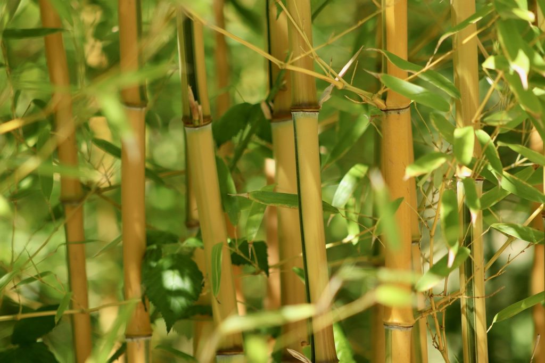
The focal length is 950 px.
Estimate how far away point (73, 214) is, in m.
1.29
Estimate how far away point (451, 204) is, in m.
0.97
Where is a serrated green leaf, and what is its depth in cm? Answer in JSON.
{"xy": [173, 286], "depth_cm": 117.3}
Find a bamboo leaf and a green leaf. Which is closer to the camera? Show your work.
Bamboo leaf: at (424, 74), depth ≈ 99.8 cm
Green leaf: at (282, 200), depth ≈ 111.1 cm
Depths: 99.8 < 111.1
Closer to the camera: bamboo leaf
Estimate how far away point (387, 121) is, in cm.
107.9
